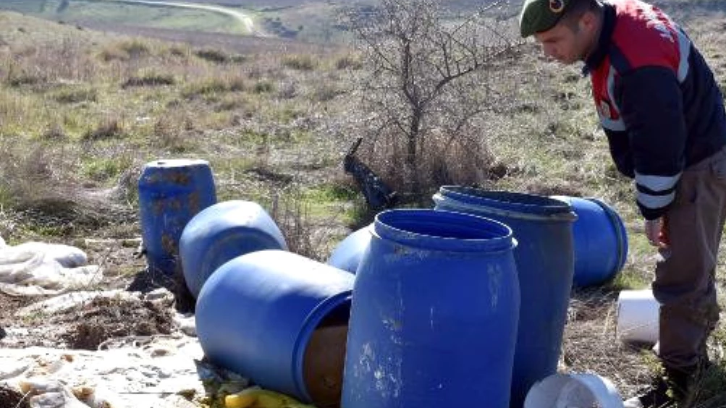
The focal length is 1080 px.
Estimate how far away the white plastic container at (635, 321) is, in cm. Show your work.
Opposite edges: (637, 290), (637, 343)
Real size ≈ 26.1 cm
Apparent size = 343 − 290 = 53 px
Depth = focal length × real size ÷ apparent size = 1080 × 26.1 ÷ 53 = 531.8 cm
